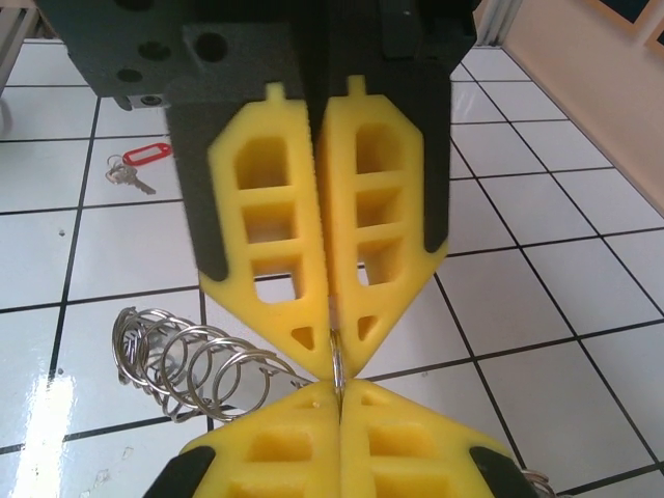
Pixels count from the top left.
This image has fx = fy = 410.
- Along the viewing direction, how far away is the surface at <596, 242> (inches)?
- 16.6 inches.
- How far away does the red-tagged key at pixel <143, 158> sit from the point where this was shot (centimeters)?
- 41.1 centimeters.
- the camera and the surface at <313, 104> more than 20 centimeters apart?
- No.
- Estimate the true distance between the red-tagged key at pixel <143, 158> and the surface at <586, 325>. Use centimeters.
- 44.5 centimeters.
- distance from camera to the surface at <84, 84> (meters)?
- 0.475 meters.
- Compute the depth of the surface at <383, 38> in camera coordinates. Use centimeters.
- 8.0 centimeters.
